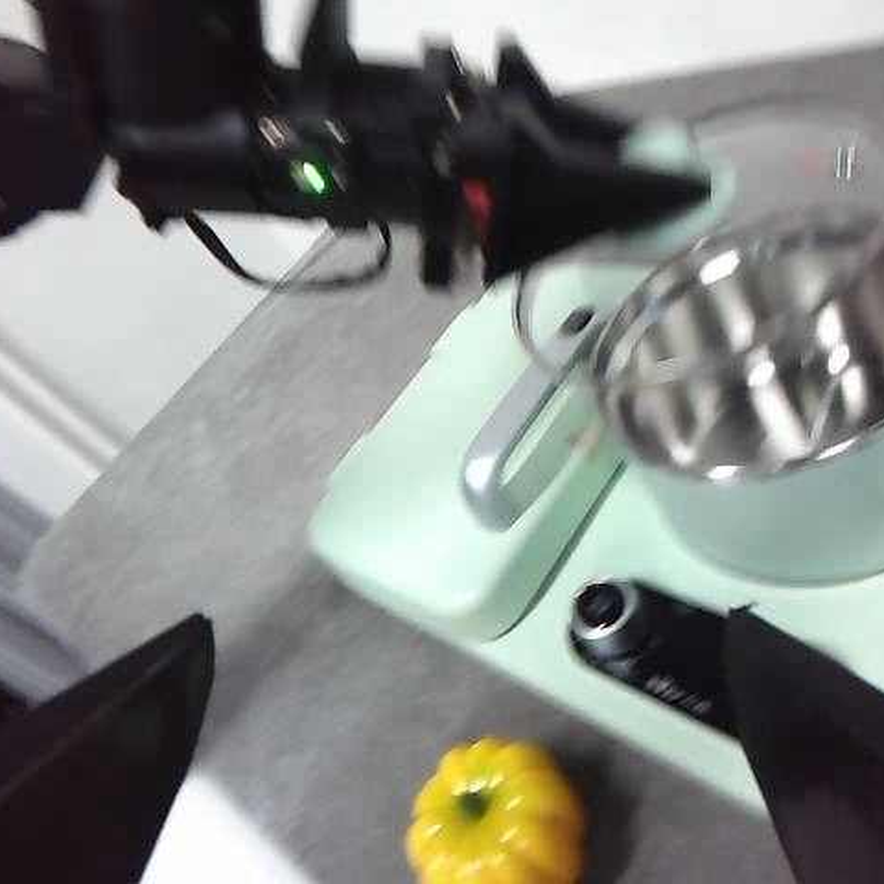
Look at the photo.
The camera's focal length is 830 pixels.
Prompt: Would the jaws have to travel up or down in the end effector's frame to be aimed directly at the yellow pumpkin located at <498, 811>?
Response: down

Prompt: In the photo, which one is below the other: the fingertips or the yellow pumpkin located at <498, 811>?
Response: the yellow pumpkin located at <498, 811>

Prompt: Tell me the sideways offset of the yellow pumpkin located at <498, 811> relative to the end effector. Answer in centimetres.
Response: 1.4 cm right

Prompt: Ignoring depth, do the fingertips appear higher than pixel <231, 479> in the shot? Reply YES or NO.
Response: NO

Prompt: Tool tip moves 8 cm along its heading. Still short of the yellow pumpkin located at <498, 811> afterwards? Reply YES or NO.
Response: YES

